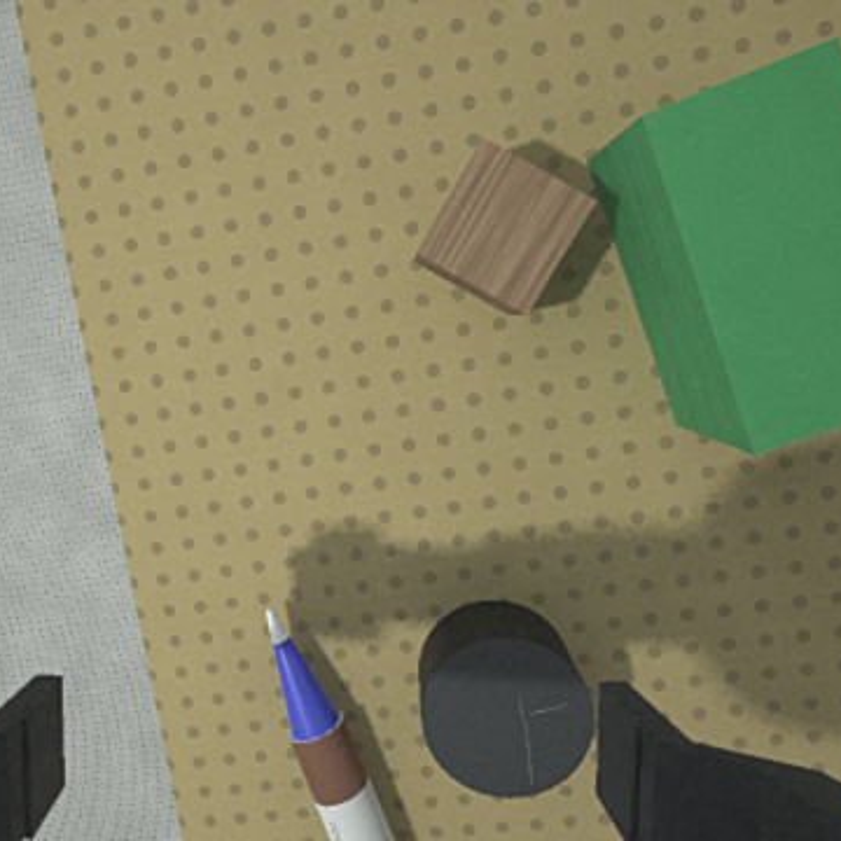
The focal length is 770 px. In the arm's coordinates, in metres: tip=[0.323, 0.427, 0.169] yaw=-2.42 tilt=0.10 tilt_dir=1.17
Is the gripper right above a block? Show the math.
Block: pixel (503, 230)
Spot straight below the gripper: (351, 595)
Error right in the image ≈ 0.036 m
Error up in the image ≈ 0.103 m
Image right, in the arm's axes = (cos(yaw), sin(yaw)) = (cos(-2.42), sin(-2.42)) = (-0.751, -0.661)
Image up, in the arm's axes = (-sin(yaw), cos(yaw)) = (0.661, -0.751)
Move = error right * image right + error up * image up = 0.036 * (-0.751, -0.661) + 0.103 * (0.661, -0.751) = (0.041, -0.101) m
Target = tip + move = (0.323, 0.427) + (0.041, -0.101) = (0.364, 0.326) m
Distance to move = sqrt(0.041^2 + (-0.101)^2) = 0.109 m
Lined up (within 0.02 m)? 0.109 >= 0.02, so no
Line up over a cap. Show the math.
Cap: pixel (503, 702)
Spot straight below the gripper: (351, 595)
Error right in the image ≈ 0.041 m
Error up in the image ≈ -0.016 m
Image right, in the arm's axes = (cos(yaw), sin(yaw)) = (cos(-2.42), sin(-2.42)) = (-0.751, -0.661)
Image up, in the arm's axes = (-sin(yaw), cos(yaw)) = (0.661, -0.751)
Move = error right * image right + error up * image up = 0.041 * (-0.751, -0.661) + (-0.016) * (0.661, -0.751) = (-0.041, -0.015) m
Target = tip + move = (0.323, 0.427) + (-0.041, -0.015) = (0.282, 0.412) m
Distance to move = sqrt((-0.041)^2 + (-0.015)^2) = 0.044 m
Lined up before moving (within 0.02 m)? 0.044 >= 0.02, so no
